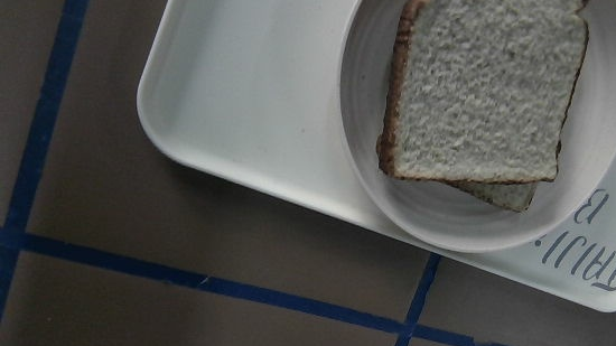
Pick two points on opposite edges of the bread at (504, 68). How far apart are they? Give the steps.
Actual size ≈ 10.6 cm
Edge pixels: (393, 50), (575, 81)
Apparent size = √((575 − 393)² + (81 − 50)²) = 185 px
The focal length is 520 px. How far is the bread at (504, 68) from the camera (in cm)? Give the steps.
Depth = focal length × actual size / apparent size = 520 × 10.6 / 185 = 29.8 cm
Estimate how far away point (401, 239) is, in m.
0.33
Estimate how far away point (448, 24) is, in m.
0.27
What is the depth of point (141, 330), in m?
0.30
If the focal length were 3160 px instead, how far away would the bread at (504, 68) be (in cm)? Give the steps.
Depth = focal length × actual size / apparent size = 3160 × 10.6 / 185 = 181.1 cm
